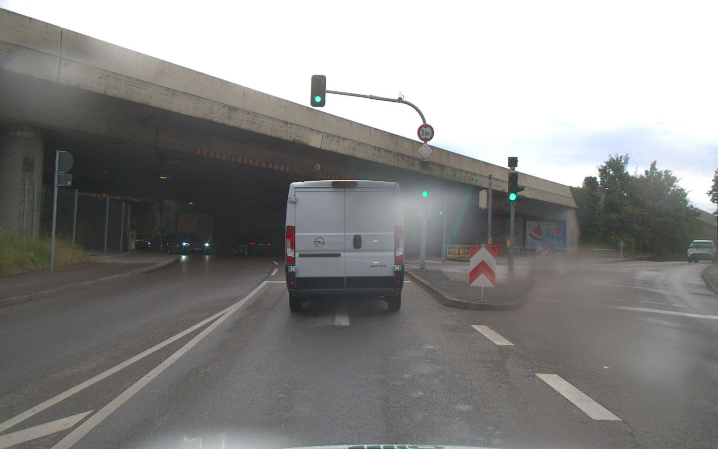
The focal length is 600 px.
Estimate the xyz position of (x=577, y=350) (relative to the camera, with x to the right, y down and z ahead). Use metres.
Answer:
(2.67, 1.55, 7.57)

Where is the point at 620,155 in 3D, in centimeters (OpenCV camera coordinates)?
(2717, -663, 6430)

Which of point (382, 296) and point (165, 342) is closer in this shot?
point (165, 342)

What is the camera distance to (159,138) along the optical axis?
2555 cm

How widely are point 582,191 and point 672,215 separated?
22.9 meters

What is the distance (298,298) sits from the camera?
10.2 m

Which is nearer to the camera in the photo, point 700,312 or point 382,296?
point 382,296

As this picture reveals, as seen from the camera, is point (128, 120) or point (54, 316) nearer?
point (54, 316)

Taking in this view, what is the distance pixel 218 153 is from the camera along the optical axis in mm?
27970

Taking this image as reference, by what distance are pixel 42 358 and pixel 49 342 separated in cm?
91

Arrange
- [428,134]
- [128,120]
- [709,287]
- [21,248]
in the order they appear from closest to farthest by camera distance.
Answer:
[21,248] → [709,287] → [428,134] → [128,120]

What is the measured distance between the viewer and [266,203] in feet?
177

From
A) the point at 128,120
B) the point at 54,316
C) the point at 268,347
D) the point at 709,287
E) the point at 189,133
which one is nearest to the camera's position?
the point at 268,347

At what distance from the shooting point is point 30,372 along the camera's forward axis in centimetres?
614

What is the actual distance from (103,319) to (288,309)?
2940 mm

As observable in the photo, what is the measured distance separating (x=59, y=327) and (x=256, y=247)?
31.4 meters

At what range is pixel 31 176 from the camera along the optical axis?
2242 centimetres

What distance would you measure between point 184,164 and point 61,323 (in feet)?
73.0

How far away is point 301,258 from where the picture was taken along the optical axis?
9811 mm

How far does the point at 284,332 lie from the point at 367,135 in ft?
79.8

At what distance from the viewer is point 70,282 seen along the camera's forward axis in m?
14.1

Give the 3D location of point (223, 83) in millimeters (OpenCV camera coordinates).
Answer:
(-5870, -5422, 25029)

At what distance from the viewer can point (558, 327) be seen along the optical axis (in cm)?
942
